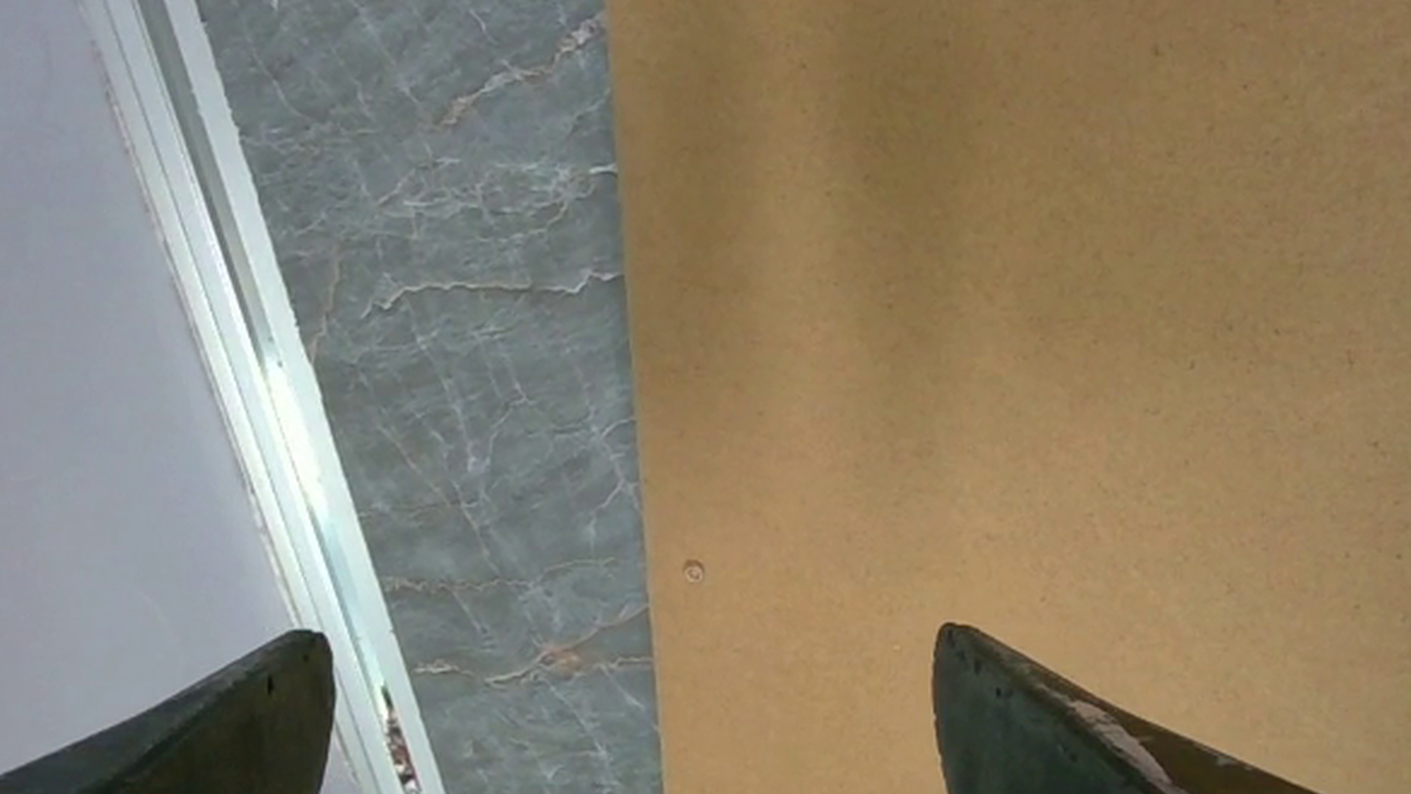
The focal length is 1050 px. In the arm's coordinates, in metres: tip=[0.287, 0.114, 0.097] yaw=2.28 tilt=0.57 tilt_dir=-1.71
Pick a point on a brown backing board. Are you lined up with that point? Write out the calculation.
Brown backing board: pixel (1139, 223)
Where the gripper would land: (787, 436)
Gap right in the image ≈ 0.059 m
Gap up in the image ≈ 0.048 m
Image right, in the arm's axes = (cos(yaw), sin(yaw)) = (cos(2.28), sin(2.28)) = (-0.651, 0.759)
Image up, in the arm's axes = (-sin(yaw), cos(yaw)) = (-0.759, -0.651)
Move = gap right × image right + gap up × image up = 0.059 × (-0.651, 0.759) + 0.048 × (-0.759, -0.651) = (-0.075, 0.014) m
New position = tip + move = (0.287, 0.114) + (-0.075, 0.014) = (0.212, 0.128) m
Distance to move = √((-0.075)² + 0.014²) = 0.076 m
Lined up (within 0.02 m)? 0.076 ≥ 0.02, so no
